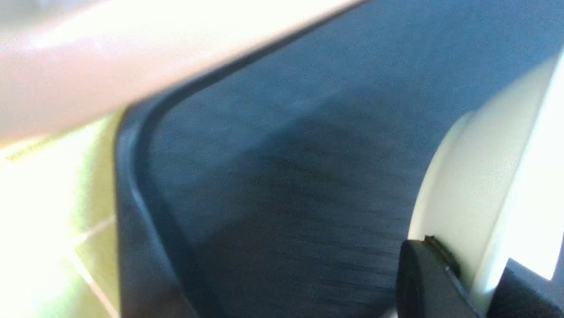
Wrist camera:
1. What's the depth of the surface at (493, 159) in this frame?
9.8cm
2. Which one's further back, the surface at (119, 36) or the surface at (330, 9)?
The surface at (330, 9)
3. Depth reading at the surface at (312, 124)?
18.5cm
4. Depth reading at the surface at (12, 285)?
14.0cm
